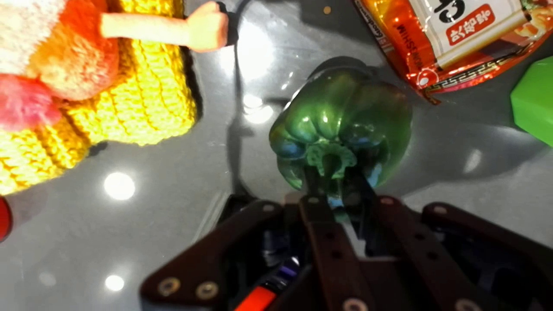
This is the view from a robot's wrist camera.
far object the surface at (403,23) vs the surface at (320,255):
The surface at (403,23)
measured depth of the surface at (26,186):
9.1 inches
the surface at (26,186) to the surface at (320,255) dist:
9.6 inches
